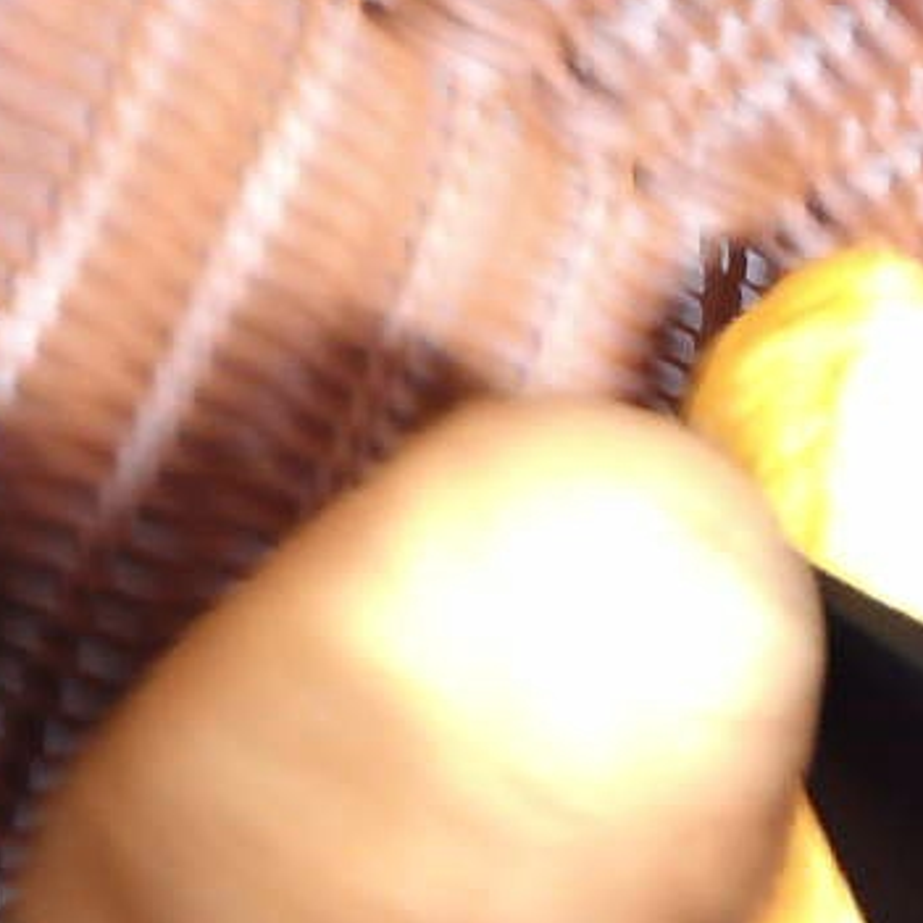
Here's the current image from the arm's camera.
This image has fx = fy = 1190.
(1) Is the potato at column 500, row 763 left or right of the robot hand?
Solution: right
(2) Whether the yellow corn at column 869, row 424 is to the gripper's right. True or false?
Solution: True
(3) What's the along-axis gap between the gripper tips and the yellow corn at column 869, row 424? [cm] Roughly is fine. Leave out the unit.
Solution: 1
